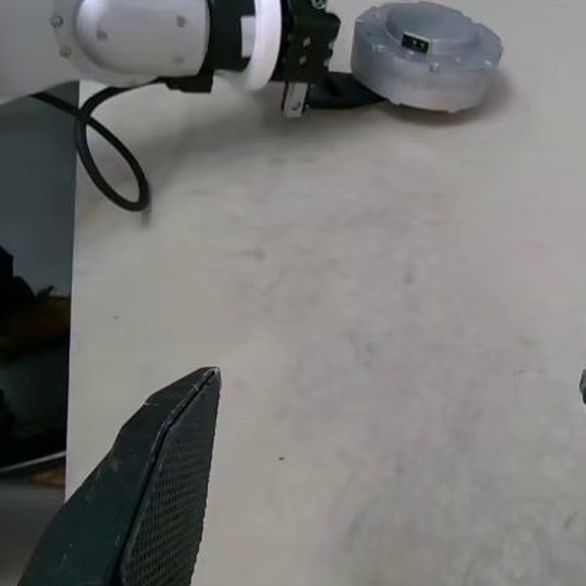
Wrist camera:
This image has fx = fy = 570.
The width across the closed motor housing works out to 8 centimeters.
